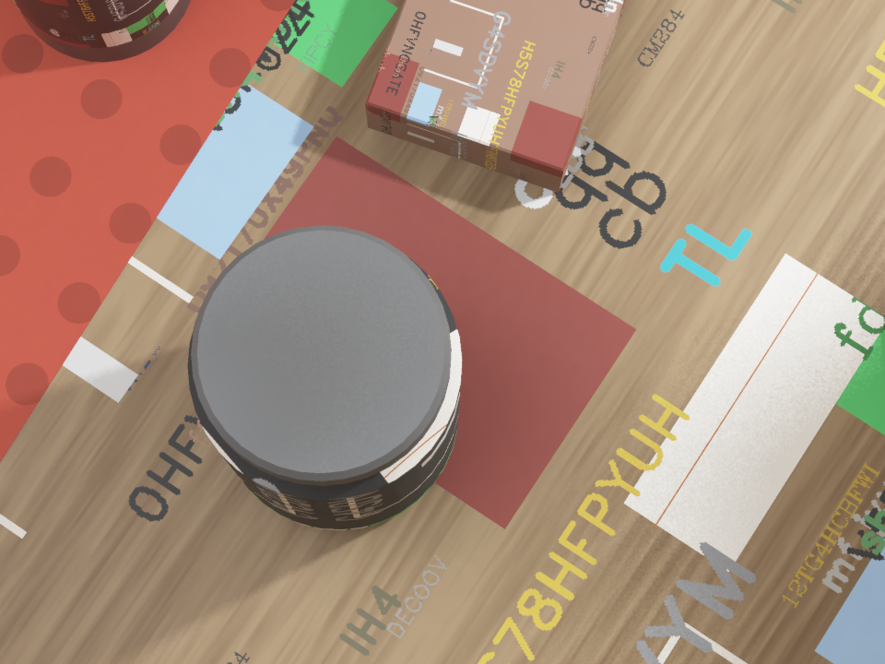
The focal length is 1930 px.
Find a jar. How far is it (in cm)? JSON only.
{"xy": [328, 375], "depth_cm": 55.4}
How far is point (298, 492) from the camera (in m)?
0.57
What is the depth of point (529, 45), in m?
0.67
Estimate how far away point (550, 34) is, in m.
0.67
